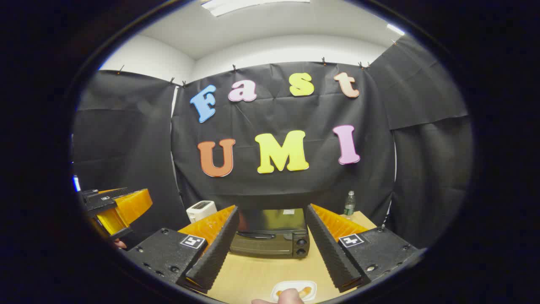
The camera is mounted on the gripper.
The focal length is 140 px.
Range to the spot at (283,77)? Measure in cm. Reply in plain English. About 95.8 cm.
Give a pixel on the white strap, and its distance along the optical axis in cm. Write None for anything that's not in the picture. None
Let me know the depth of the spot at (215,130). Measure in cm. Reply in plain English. 93.3 cm or so.
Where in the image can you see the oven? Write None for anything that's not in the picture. (270,236)
